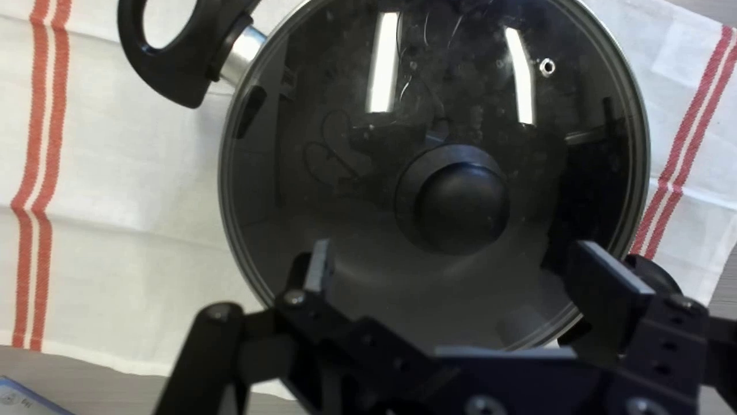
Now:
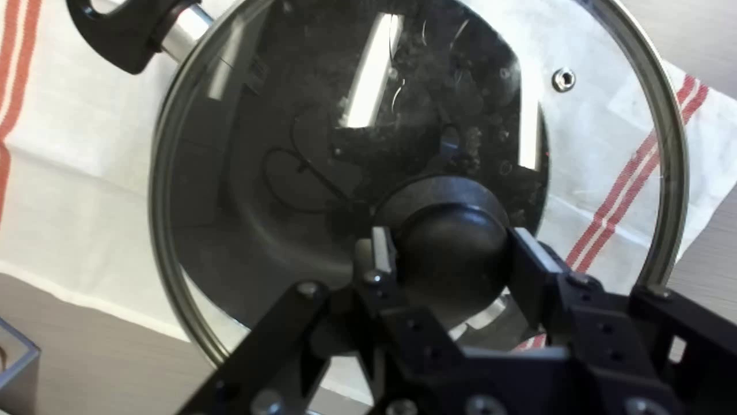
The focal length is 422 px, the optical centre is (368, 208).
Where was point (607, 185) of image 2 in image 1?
[666, 148]
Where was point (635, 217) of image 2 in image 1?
[699, 175]
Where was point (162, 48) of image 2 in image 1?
[220, 76]
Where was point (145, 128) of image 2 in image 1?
[190, 172]
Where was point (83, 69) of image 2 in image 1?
[119, 123]
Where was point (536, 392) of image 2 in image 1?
on the gripper
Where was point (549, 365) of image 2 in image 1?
on the gripper
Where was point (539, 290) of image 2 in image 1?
on the gripper
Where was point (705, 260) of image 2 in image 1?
out of view
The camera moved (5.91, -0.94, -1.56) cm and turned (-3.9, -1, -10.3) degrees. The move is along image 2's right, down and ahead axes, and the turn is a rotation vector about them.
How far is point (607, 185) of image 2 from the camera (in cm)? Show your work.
In image 1: (666, 148)
Lens distortion: small
Corrected for the turn = (666, 148) rotated by (3.9, 1, 10.3) degrees = (688, 174)
Parallax in x = 688 - 607 = 81 px
Pixels from centre = 688 - 368 = 320 px
Depth = (focal length * move right - pixels from centre * move ahead) / parallax = (422 * 5.91 - 320 * (-1.56)) / 81 = (2494.02 - (-499.2)) / 81 = 2993.22 / 81 = 37.0 cm
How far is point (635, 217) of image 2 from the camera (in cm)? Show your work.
In image 1: (699, 175)
Lens distortion: small
Corrected for the turn = (699, 175) rotated by (3.9, 1, 10.3) degrees = (715, 207)
Parallax in x = 715 - 635 = 80 px
Pixels from centre = 715 - 368 = 347 px
Depth = (focal length * move right - pixels from centre * move ahead) / parallax = (422 * 5.91 - 347 * (-1.56)) / 80 = (2494.02 - (-541.32)) / 80 = 3035.34 / 80 = 37.9 cm
